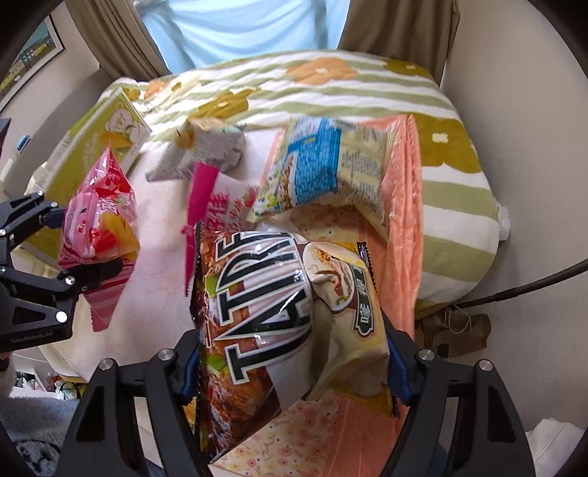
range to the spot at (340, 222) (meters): 0.199
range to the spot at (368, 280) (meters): 0.091
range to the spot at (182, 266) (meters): 0.204
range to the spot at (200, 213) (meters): 0.147
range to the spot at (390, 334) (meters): 0.086
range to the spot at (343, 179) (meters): 0.143
